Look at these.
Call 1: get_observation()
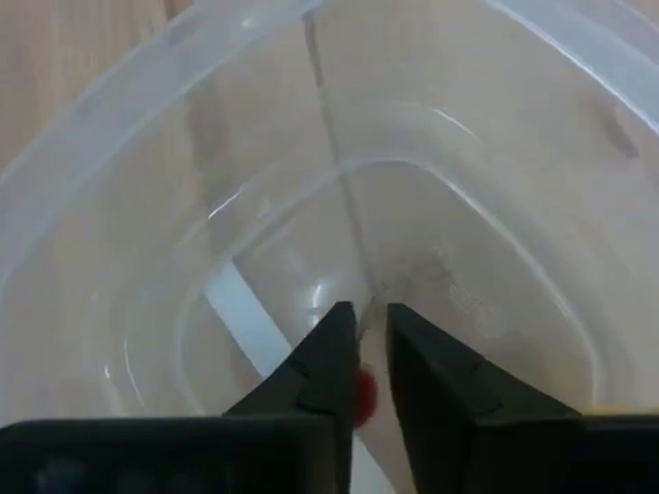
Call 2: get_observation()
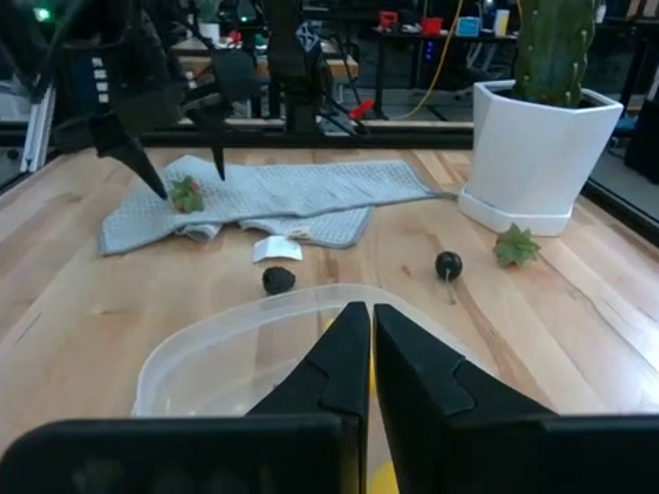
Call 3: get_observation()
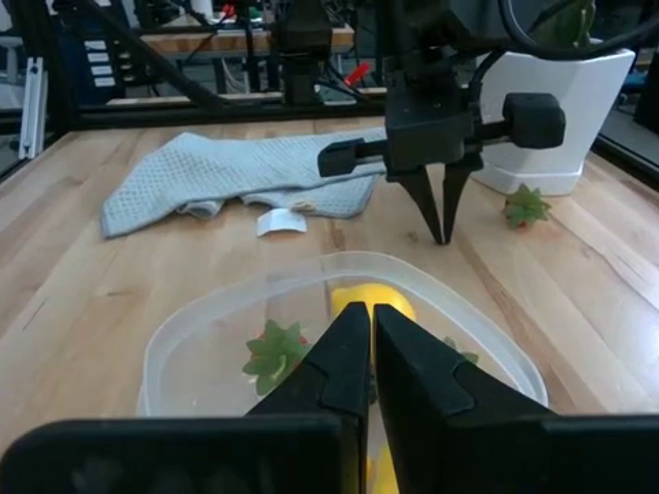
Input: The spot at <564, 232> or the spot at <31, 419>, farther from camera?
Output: The spot at <564, 232>.
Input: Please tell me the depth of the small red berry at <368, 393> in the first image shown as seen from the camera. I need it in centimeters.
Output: Around 13.0 cm.
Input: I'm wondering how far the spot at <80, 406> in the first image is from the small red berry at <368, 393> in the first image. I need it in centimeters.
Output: Around 8.9 cm.
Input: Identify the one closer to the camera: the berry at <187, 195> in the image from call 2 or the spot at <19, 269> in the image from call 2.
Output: The spot at <19, 269> in the image from call 2.
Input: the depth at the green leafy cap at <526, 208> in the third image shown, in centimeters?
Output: Around 39.9 cm.
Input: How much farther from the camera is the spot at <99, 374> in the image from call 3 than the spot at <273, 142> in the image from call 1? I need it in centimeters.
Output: 13.3 cm.
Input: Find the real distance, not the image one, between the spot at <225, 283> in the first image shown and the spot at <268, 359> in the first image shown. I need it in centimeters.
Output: Around 2.7 cm.
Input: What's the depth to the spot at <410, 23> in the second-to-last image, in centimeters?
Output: Around 431.9 cm.
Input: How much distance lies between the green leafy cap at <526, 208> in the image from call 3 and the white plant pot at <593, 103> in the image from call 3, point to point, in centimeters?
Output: Around 12.1 cm.
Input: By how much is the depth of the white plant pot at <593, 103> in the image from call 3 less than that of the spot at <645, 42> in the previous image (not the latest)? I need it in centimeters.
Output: 312.4 cm.
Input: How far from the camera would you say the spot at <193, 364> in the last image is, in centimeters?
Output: Around 28.1 cm.
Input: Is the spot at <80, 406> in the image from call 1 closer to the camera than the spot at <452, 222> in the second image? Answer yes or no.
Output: Yes.
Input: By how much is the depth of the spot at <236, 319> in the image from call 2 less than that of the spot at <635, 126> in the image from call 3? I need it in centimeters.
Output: 305.6 cm.
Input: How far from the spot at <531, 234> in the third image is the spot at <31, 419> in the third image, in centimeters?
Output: Around 39.3 cm.
